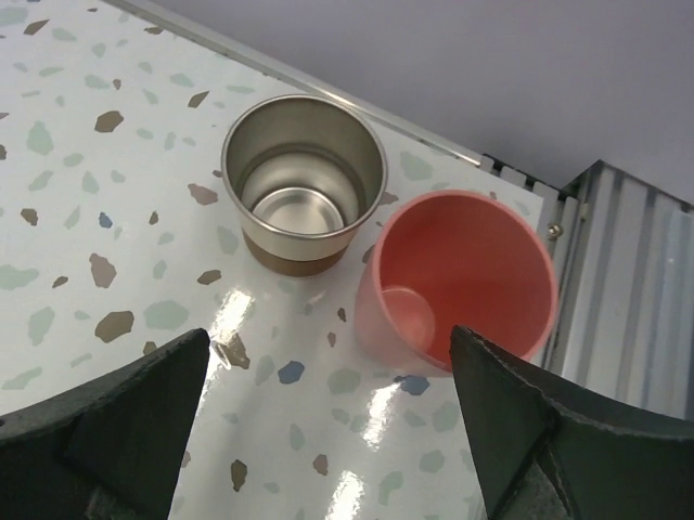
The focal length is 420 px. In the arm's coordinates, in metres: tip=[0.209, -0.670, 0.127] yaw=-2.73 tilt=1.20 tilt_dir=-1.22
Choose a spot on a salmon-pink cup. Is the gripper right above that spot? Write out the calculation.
Salmon-pink cup: pixel (457, 260)
Spot straight below the gripper: (310, 367)
Offset right in the picture ≈ 0.071 m
Offset up in the picture ≈ 0.051 m
Picture right, in the arm's axes = (cos(yaw), sin(yaw)) = (cos(-2.73), sin(-2.73)) = (-0.916, -0.400)
Picture up, in the arm's axes = (-sin(yaw), cos(yaw)) = (0.400, -0.916)
Move = offset right * picture right + offset up * picture up = 0.071 * (-0.916, -0.400) + 0.051 * (0.400, -0.916) = (-0.045, -0.075) m
Goal = tip + move = (0.209, -0.670) + (-0.045, -0.075) = (0.164, -0.745) m
Distance to move = sqrt((-0.045)^2 + (-0.075)^2) = 0.087 m
Lined up (within 0.02 m)? 0.087 >= 0.02, so no
